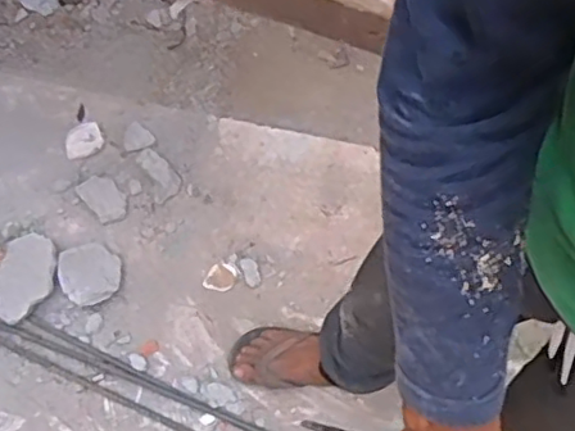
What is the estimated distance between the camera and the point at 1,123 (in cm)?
144.3

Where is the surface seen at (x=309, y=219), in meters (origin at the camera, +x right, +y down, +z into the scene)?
(0.042, 0.009, 1.390)

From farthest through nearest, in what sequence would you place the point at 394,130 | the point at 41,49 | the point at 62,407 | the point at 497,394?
the point at 41,49, the point at 62,407, the point at 497,394, the point at 394,130

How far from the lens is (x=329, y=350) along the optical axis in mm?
1158

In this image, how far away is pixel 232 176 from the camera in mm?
1417

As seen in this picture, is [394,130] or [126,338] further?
[126,338]

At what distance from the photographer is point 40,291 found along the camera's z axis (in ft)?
4.127

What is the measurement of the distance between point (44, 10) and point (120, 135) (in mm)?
381

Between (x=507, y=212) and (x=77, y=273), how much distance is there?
1009 millimetres

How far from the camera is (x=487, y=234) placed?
1.258ft

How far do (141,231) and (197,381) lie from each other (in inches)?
11.93

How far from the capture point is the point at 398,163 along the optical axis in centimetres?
37.4

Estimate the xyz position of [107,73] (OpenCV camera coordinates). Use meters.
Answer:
(-0.377, -0.297, 1.503)

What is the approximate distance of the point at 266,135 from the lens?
57.62 inches

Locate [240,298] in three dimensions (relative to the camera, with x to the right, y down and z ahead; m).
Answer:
(-0.085, 0.150, 1.308)

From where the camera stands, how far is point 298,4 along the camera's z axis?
76.9cm

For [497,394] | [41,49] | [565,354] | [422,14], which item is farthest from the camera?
[41,49]

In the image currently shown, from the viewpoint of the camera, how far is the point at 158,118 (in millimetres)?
1457

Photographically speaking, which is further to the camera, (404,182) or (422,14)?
(404,182)

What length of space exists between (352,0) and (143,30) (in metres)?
0.929

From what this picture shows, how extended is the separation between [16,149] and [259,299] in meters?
0.576

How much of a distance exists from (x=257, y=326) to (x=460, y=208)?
3.114 feet

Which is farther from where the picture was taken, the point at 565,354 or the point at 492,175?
the point at 565,354
